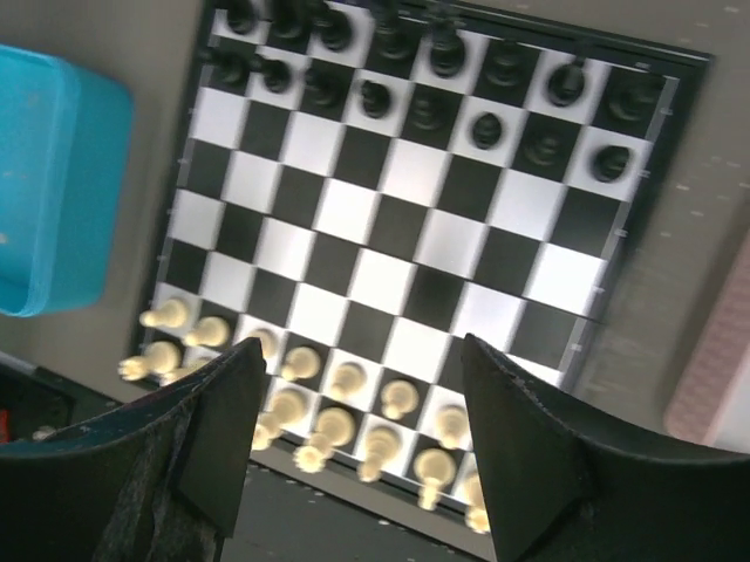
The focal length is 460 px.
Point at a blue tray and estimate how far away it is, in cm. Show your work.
Pixel: (66, 116)
Edges: (66, 62), (66, 309)
Apparent size = 309 - 62 = 247 px
Actual size ≈ 17.6 cm
Distance from the camera = focal length × actual size / apparent size = 460 × 17.6 / 247 = 32.8 cm
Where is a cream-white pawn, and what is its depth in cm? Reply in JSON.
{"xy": [334, 426], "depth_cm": 30.3}
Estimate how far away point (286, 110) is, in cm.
30.3
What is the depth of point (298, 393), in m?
0.322
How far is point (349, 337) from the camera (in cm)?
30.9
